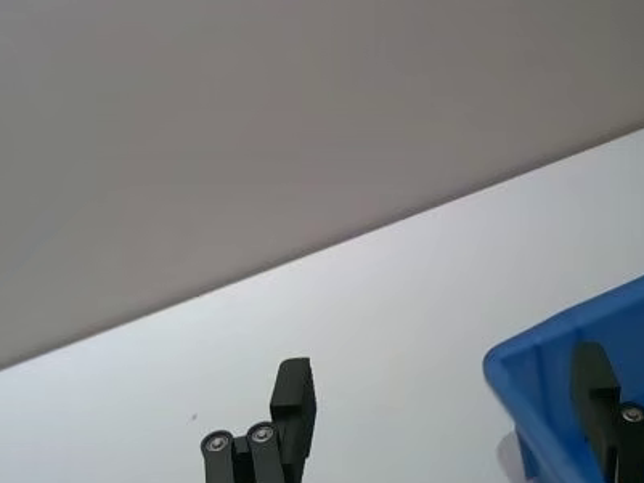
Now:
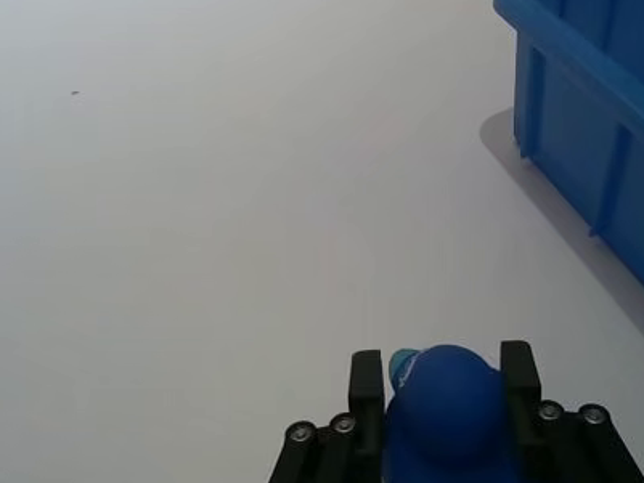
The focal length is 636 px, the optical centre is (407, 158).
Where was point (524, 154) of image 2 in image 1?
[528, 477]
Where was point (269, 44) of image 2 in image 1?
[338, 367]
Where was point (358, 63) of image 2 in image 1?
[405, 384]
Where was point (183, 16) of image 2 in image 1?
[275, 342]
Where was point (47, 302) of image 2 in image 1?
out of view
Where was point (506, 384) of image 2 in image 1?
out of view
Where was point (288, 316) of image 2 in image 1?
out of view
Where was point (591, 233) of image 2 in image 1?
out of view
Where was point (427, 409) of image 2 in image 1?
out of view
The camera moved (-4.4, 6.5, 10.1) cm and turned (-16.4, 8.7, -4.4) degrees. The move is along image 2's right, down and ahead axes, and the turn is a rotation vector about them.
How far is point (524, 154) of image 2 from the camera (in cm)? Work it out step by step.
Match in image 1: (528, 477)
Lens distortion: small
With the camera's turn undone = (528, 477) rotated by (16.4, -8.7, 4.4) degrees = (407, 274)
Disparity in y = 274 - 154 = 120 px
Pixels from centre = 274 - 158 = 116 px
Depth = (focal length · move down - pixels from centre · move ahead) / disparity = (636 · 6.5 - 116 · 10.1) / 120 = (4134 - 1171.6) / 120 = 2962.4 / 120 = 24.7 cm
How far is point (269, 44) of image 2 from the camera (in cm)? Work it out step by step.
Match in image 1: (338, 367)
Lens distortion: small
With the camera's turn undone = (338, 367) rotated by (16.4, -8.7, 4.4) degrees = (234, 172)
Disparity in y = 172 - 44 = 128 px
Pixels from centre = 172 - 158 = 14 px
Depth = (focal length · move down - pixels from centre · move ahead) / disparity = (636 · 6.5 - 14 · 10.1) / 128 = (4134 - 141.4) / 128 = 3992.6 / 128 = 31.2 cm
